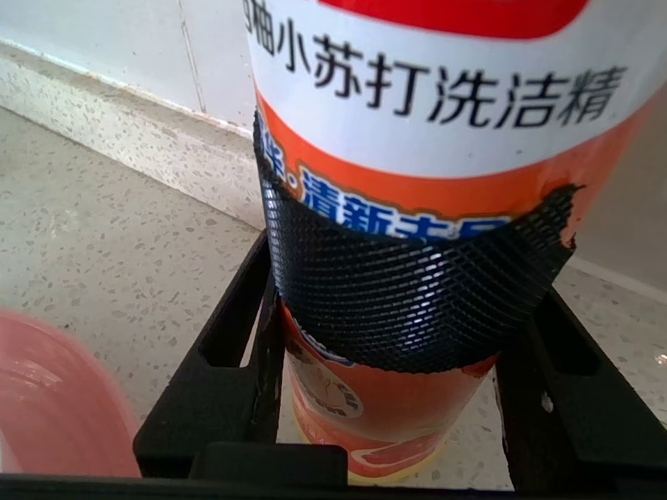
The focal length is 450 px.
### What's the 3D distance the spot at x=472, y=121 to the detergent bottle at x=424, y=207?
Just about 13 millimeters.

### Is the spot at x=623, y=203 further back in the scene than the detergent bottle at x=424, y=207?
yes

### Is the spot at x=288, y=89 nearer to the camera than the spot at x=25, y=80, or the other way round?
Should be the spot at x=288, y=89.

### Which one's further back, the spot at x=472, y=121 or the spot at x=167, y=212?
The spot at x=167, y=212 is the more distant one.

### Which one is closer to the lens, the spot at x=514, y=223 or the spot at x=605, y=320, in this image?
The spot at x=514, y=223 is closer to the camera.

